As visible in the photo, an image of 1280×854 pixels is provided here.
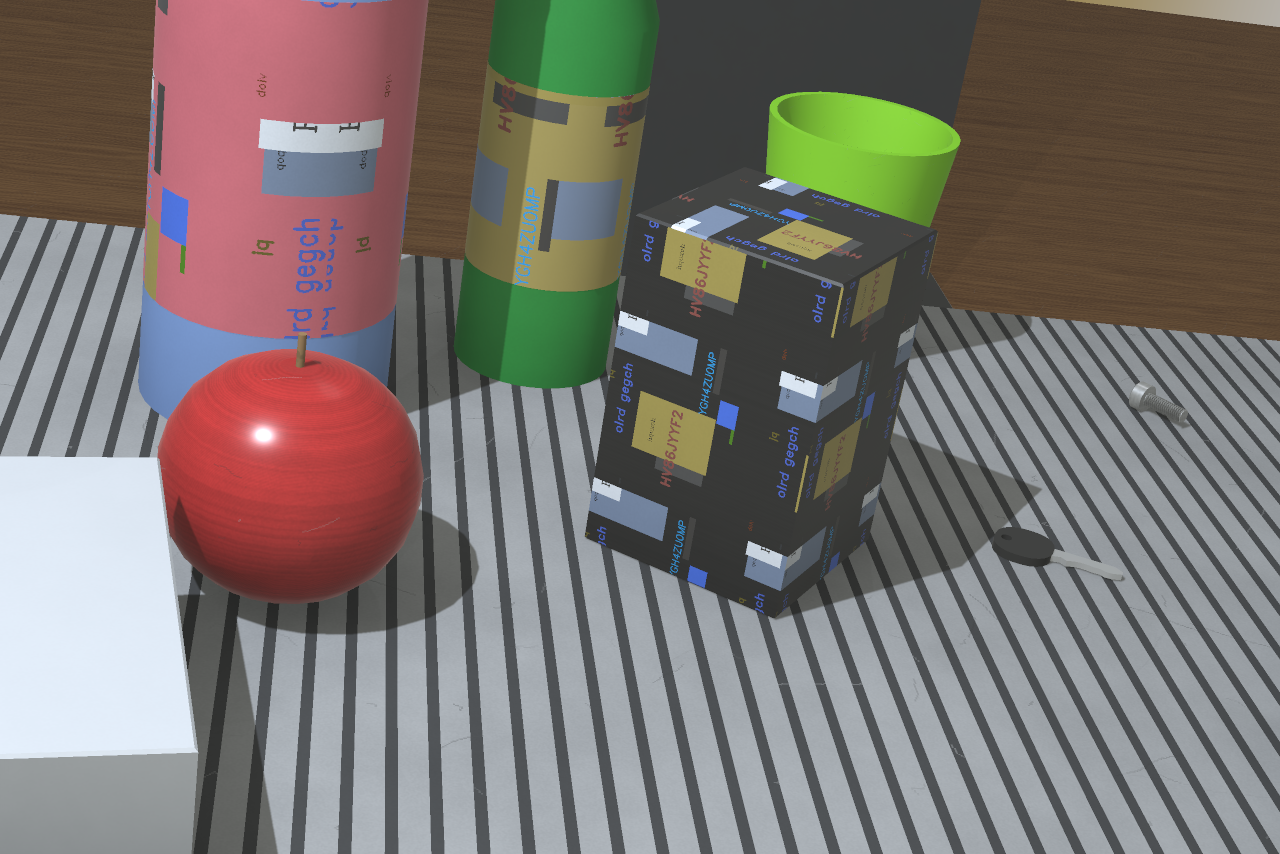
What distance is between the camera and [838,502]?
25.93 inches

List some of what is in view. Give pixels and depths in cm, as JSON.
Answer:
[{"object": "key", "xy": [1043, 552], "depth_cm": 70.6}, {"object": "bolt", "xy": [1149, 399], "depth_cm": 83.4}]

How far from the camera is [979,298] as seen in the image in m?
3.151

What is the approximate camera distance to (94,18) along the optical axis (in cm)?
377.2

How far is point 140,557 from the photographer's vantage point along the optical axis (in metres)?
0.518

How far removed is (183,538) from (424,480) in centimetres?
12.4

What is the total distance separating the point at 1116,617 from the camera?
679mm

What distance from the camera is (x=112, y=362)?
2.419 feet

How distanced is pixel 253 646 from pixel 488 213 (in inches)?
8.85

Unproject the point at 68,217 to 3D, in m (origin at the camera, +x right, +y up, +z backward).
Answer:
(-0.810, 0.297, -2.894)

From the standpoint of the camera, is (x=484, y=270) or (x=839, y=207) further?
(x=484, y=270)

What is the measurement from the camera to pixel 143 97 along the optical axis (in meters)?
3.411

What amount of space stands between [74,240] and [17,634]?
384 millimetres

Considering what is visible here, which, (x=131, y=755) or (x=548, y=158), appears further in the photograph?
(x=548, y=158)

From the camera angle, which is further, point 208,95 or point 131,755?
point 208,95

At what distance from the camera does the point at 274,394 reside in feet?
1.892

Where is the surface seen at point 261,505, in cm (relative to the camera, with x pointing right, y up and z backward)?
(-10.5, -2.2, -56.8)

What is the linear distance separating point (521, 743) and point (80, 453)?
203 mm
